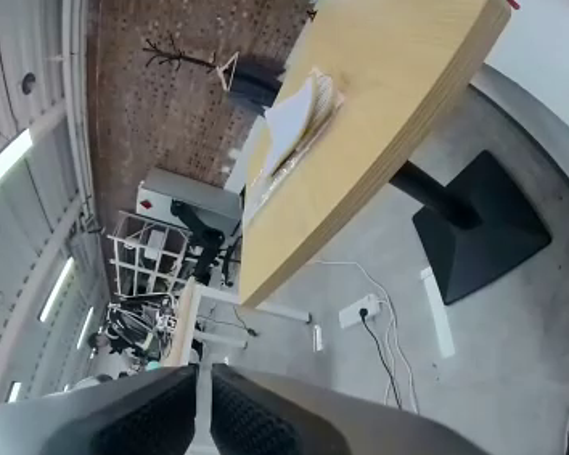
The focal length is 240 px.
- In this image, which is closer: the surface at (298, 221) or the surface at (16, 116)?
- the surface at (298, 221)
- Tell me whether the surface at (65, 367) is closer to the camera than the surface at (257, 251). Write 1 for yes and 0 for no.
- 0
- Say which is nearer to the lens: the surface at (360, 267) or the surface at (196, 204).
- the surface at (360, 267)
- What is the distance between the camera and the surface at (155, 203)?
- ~302 centimeters
